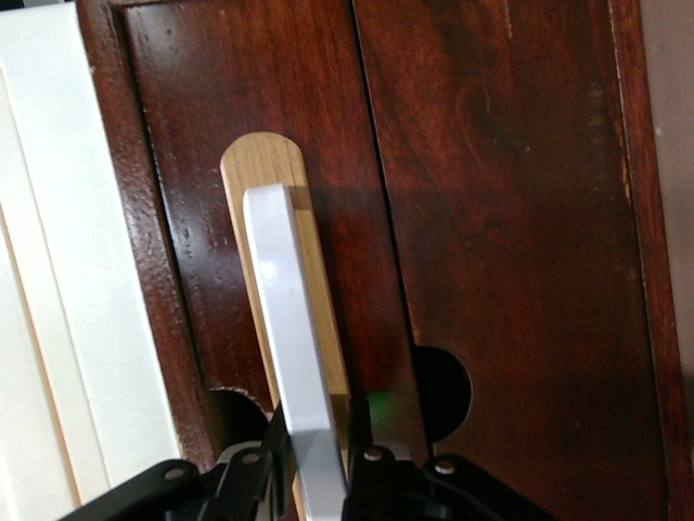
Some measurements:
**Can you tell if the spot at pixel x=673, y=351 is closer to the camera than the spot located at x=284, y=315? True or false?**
False

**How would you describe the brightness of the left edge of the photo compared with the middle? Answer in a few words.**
Much brighter than the middle

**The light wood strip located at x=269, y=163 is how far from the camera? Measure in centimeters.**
Around 14.8 cm.

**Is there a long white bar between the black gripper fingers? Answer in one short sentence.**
Yes, a long white bar is between the gripper fingers.

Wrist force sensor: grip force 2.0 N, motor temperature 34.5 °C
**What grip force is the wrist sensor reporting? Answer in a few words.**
2.0 N

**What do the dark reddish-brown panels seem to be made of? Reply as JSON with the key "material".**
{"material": "wood"}

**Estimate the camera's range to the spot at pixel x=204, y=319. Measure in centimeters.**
Close to 15.5 cm.

